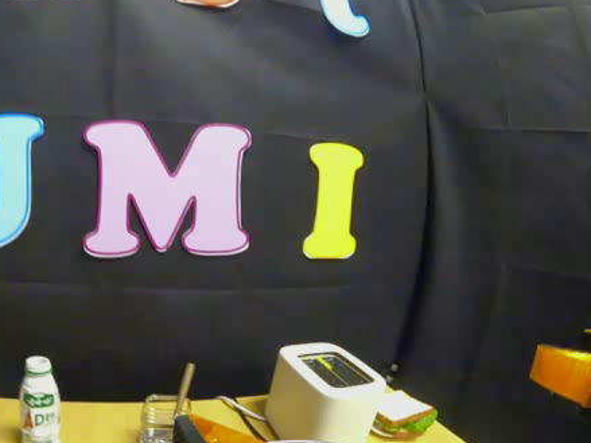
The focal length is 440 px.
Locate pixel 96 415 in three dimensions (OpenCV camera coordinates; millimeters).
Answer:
(-336, 426, 680)

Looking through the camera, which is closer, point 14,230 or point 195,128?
point 14,230

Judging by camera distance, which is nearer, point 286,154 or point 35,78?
point 35,78

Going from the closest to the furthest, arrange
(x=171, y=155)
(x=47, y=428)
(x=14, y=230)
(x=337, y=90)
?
(x=47, y=428)
(x=14, y=230)
(x=171, y=155)
(x=337, y=90)

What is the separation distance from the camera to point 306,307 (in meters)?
0.997

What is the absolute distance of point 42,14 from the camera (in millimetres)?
714

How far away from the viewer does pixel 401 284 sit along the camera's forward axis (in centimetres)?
115.5

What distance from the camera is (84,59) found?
757 mm

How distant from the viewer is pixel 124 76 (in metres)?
0.791

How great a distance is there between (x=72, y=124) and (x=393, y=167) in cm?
79.7

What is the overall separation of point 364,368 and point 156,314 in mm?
434

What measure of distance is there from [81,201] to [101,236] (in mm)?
89

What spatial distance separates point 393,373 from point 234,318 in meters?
0.599

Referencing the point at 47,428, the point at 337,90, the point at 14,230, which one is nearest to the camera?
the point at 47,428

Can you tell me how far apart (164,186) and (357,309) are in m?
0.588

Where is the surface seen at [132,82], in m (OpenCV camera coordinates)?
(-0.310, -0.327, 0.798)

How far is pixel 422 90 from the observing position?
1.184m

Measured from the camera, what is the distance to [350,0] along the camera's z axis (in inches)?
42.19

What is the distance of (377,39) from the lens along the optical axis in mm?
1104

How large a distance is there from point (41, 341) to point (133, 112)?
568mm

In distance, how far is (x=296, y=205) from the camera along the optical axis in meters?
0.981

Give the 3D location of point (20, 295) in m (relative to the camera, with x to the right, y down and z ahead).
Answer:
(-0.519, 0.170, 0.695)

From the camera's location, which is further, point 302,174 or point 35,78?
point 302,174
